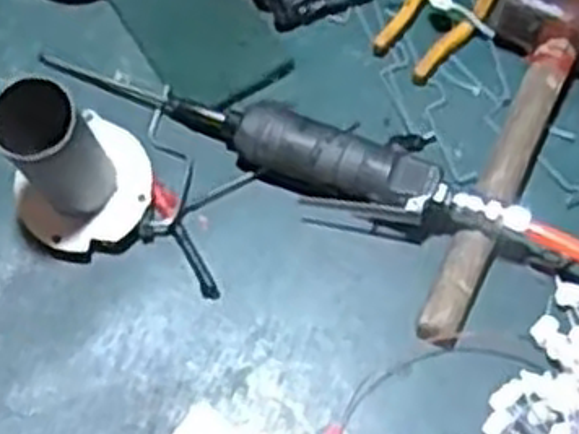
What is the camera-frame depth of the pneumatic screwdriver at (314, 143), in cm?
74.6
